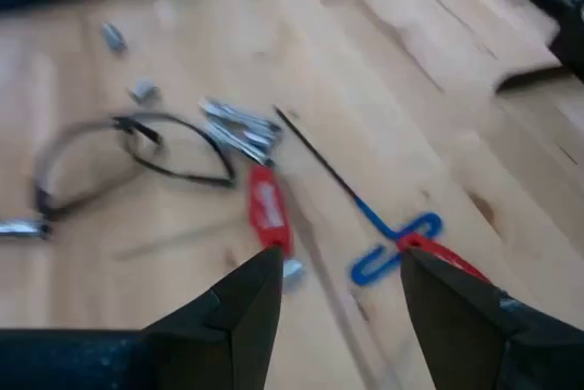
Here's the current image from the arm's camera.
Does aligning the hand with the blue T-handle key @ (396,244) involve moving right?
yes

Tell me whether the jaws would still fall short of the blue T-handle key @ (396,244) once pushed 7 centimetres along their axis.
yes

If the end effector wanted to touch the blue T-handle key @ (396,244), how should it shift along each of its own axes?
4.8 centimetres right; 6.0 centimetres down; 11.8 centimetres forward

